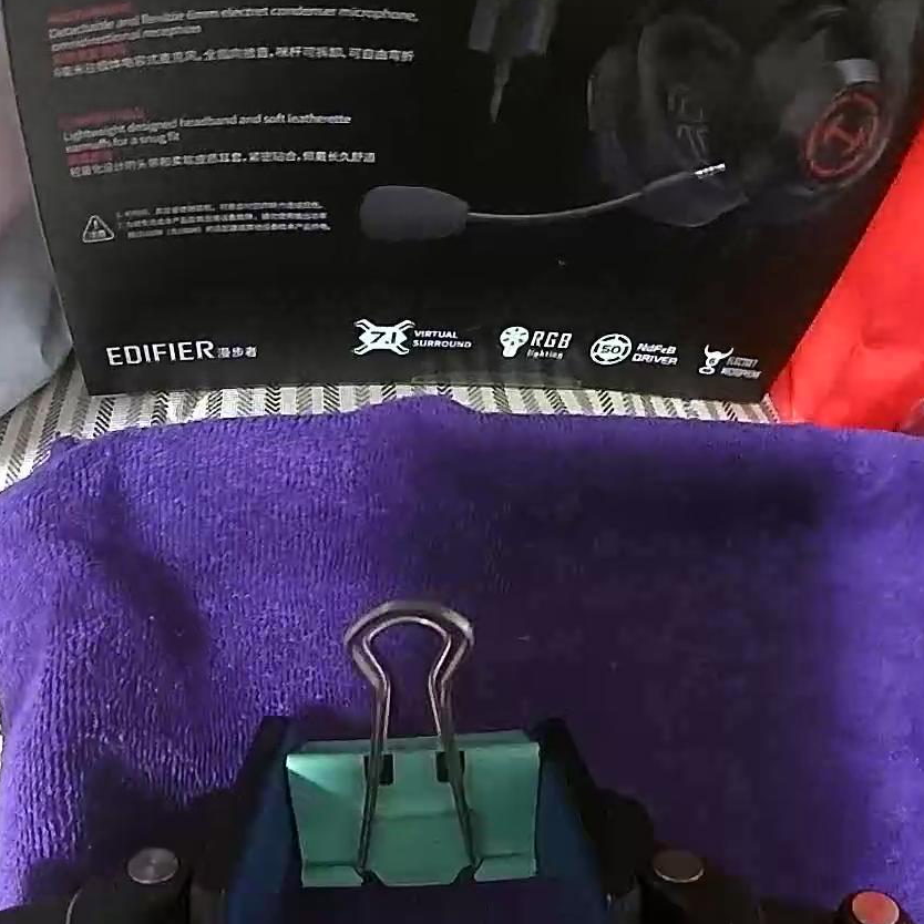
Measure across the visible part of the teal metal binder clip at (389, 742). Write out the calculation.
Physical size ~ 3.8 cm
Edge pixels: (307, 744), (534, 741)
Size in the image = sqrt((534 - 307)**2 + (744 - 741)**2) = 227 px
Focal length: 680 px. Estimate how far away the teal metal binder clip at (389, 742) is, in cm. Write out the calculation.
Depth = focal length * physical size / size in the image = 680 * 3.8 / 227 = 11.4 cm
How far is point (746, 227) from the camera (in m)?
0.139
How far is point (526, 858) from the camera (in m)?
0.110
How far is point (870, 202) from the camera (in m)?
0.129
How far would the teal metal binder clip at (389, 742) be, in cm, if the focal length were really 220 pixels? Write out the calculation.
Depth = focal length * physical size / size in the image = 220 * 3.8 / 227 = 3.7 cm
